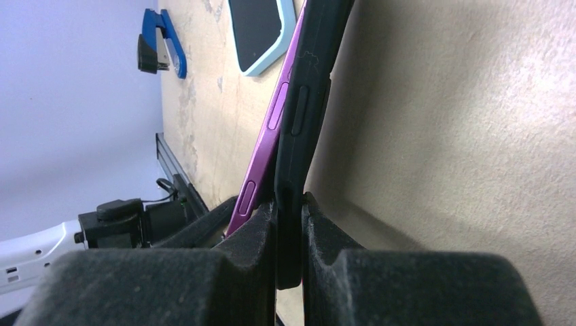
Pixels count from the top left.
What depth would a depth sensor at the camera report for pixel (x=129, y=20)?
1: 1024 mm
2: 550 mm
2
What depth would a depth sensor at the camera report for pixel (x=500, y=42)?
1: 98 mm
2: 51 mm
1
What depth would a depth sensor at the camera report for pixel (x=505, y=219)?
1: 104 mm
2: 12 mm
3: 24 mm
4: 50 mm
1
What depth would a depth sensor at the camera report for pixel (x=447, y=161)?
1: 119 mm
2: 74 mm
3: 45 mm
1
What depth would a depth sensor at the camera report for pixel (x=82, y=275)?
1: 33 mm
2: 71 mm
1
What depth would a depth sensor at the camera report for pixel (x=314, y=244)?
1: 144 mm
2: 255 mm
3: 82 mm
3
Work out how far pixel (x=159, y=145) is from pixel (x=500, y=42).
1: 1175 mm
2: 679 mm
2
